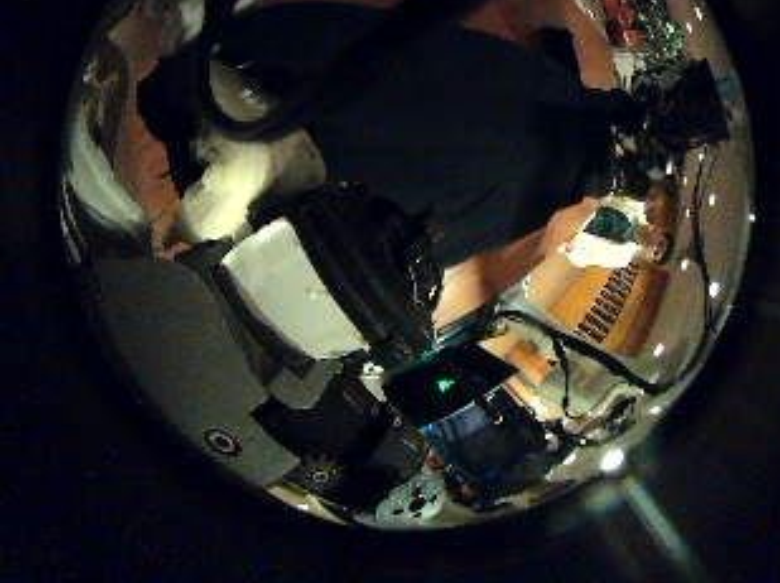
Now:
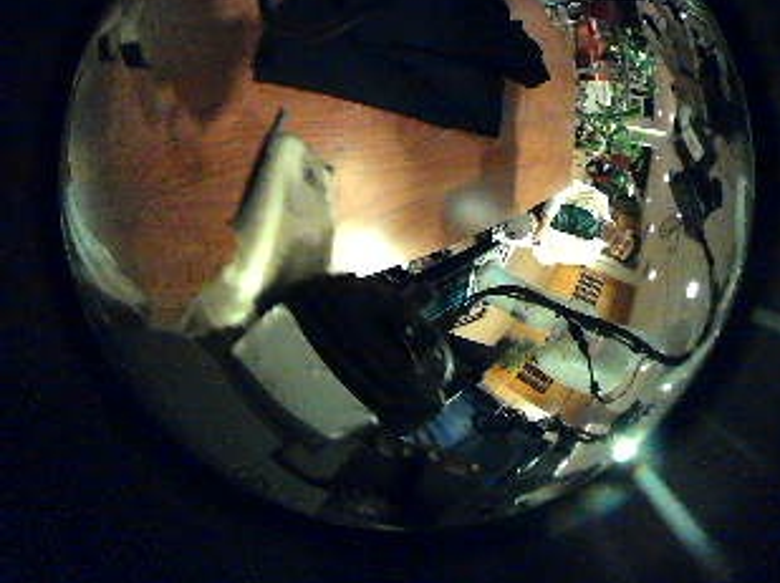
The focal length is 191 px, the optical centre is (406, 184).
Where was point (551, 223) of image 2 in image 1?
[585, 229]
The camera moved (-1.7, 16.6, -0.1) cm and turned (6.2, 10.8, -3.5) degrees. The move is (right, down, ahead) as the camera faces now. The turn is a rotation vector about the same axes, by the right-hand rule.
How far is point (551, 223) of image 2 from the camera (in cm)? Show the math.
Same point in image 1: (585, 229)
Lens distortion: too large to triangulate
Depth: about 94.3 cm
